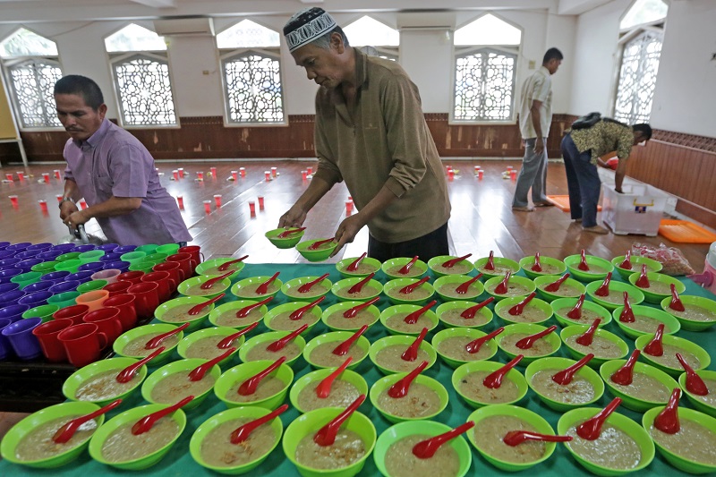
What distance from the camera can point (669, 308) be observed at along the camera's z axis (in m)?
1.19

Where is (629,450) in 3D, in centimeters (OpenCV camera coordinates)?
(48, 37, 74)

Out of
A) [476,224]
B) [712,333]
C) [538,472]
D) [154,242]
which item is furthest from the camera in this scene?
[476,224]

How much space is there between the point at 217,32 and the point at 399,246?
7.32 meters

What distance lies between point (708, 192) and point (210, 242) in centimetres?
451

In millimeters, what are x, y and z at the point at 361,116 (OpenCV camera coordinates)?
(11, -418, 1453)

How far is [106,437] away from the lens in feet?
2.58

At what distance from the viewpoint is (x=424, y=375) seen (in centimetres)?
94

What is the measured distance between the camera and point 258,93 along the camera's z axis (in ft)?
25.9

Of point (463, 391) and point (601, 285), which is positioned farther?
point (601, 285)

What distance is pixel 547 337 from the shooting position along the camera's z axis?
105cm

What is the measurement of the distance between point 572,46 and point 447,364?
7.61m

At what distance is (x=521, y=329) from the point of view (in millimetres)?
1087

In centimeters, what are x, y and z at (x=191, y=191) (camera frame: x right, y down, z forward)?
(-230, -65, 582)

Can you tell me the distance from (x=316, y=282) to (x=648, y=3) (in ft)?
18.1

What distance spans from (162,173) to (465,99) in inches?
213

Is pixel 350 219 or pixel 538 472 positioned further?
pixel 350 219

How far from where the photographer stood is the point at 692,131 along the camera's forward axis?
4008 mm

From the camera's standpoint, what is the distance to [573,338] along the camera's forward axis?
3.44 feet

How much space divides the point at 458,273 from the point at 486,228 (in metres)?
2.67

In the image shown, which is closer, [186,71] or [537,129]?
[537,129]

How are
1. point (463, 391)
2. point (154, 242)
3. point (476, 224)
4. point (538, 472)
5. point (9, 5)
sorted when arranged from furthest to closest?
point (9, 5) → point (476, 224) → point (154, 242) → point (463, 391) → point (538, 472)

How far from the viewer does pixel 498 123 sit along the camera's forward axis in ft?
24.7
